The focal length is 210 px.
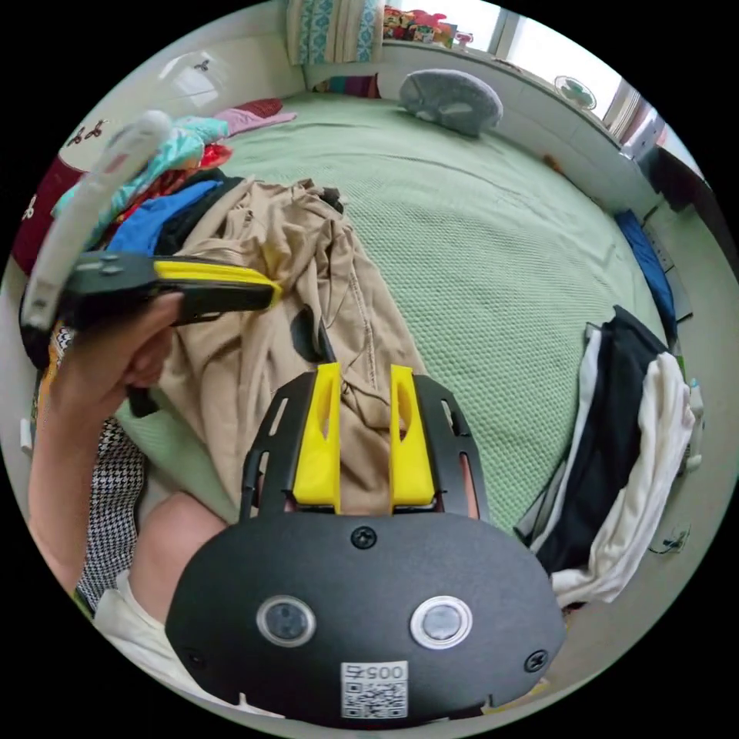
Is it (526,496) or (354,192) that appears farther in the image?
(354,192)

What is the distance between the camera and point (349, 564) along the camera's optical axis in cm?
3.9

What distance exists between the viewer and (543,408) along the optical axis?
0.20 m

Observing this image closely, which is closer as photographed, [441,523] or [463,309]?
[441,523]

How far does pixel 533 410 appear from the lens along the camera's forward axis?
19.8 cm

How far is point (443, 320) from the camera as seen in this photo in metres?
0.23

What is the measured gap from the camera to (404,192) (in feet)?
0.91

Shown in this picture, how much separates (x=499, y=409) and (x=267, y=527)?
0.736 ft

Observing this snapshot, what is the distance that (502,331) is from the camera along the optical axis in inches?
8.75

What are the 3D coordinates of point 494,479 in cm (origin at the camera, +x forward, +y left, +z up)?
(18.3, -12.6, -10.7)

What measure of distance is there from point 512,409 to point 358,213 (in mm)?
319

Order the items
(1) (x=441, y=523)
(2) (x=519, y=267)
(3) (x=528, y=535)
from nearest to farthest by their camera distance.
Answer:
(1) (x=441, y=523) < (3) (x=528, y=535) < (2) (x=519, y=267)

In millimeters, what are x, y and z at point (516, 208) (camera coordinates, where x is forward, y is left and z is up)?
(309, -306, 347)

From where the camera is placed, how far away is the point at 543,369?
0.21 m

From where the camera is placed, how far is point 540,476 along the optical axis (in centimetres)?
18.5

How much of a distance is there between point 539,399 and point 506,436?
0.06m

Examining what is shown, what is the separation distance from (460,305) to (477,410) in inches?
4.73

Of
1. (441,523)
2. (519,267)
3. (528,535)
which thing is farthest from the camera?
(519,267)

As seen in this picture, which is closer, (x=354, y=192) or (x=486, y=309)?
(x=486, y=309)

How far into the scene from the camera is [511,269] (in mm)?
254

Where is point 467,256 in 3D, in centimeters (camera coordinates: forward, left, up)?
(25.2, -13.2, 16.1)

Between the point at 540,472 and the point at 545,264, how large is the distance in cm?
32.5

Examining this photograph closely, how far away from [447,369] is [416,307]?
0.251 feet
